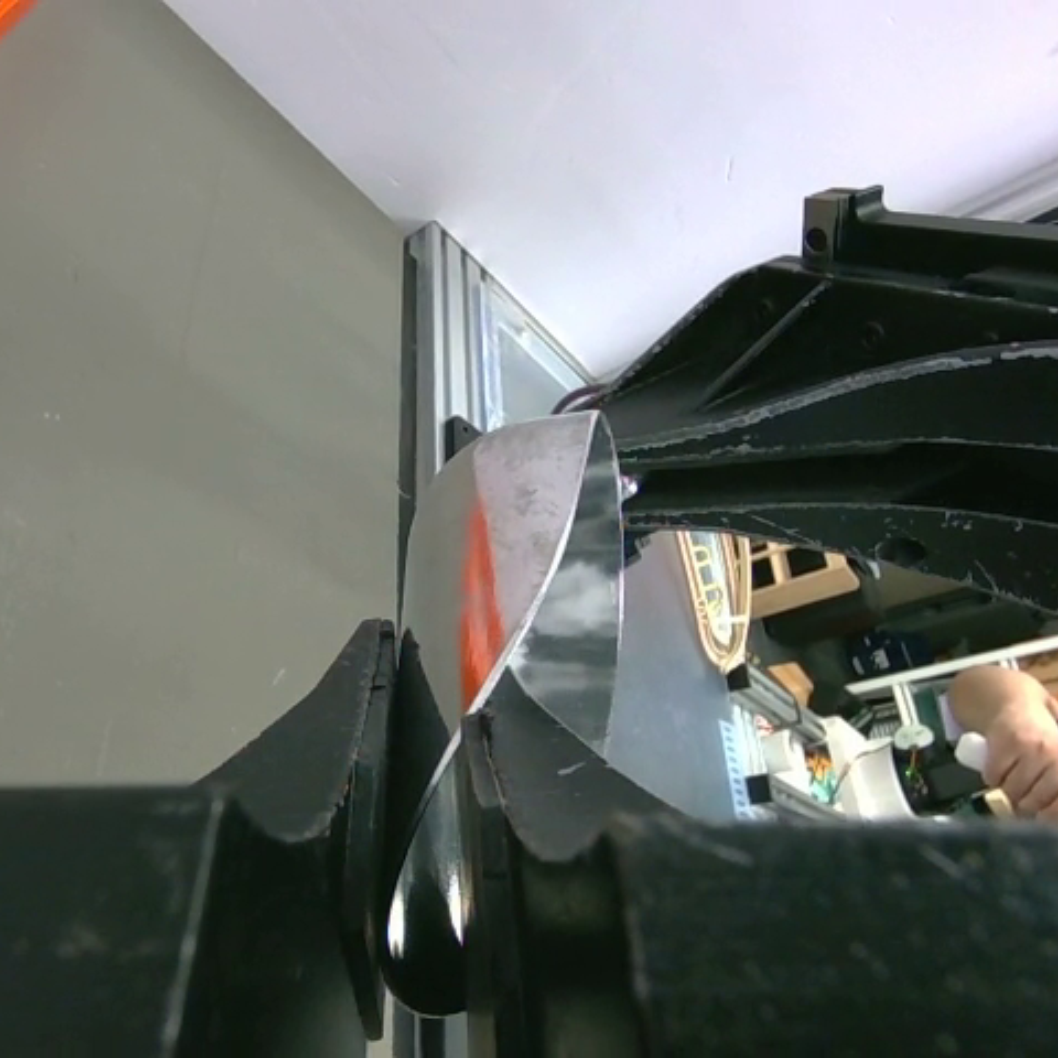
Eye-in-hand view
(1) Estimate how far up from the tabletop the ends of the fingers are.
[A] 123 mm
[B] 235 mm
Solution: [B] 235 mm
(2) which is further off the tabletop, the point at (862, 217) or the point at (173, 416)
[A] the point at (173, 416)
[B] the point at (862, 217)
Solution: [B] the point at (862, 217)
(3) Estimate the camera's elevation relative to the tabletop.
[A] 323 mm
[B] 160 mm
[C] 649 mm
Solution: [A] 323 mm
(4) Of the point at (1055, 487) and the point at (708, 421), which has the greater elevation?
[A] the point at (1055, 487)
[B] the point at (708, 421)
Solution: [A] the point at (1055, 487)
